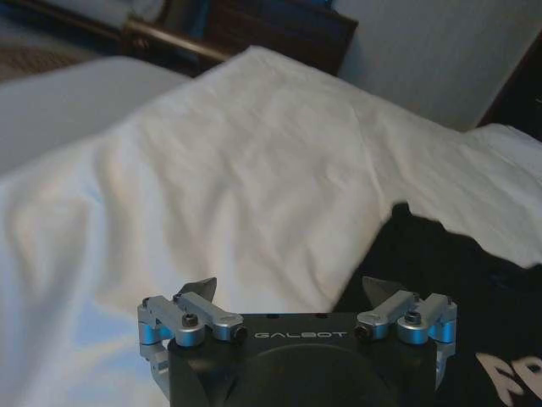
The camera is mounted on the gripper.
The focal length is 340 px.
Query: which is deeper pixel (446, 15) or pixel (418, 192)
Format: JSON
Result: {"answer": "pixel (446, 15)"}
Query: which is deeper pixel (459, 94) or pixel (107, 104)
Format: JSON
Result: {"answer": "pixel (459, 94)"}
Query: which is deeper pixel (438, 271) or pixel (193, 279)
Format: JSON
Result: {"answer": "pixel (438, 271)"}
